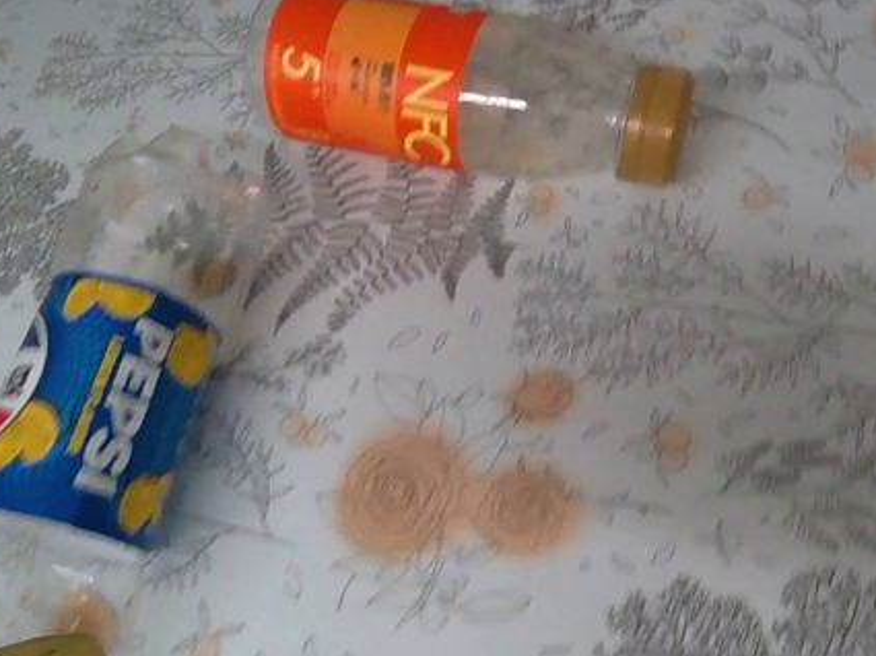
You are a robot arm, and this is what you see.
Were the orange-labelled bottle at [411, 81] swapped with the blue-labelled bottle at [46, 535], would the orange-labelled bottle at [411, 81] move toward the right side of the frame?
1. yes
2. no
2. no
Would the left-right distance between the blue-labelled bottle at [46, 535] and the orange-labelled bottle at [411, 81] start shrinking if the blue-labelled bottle at [46, 535] rolled toward the left of the picture?
1. no
2. yes
1. no
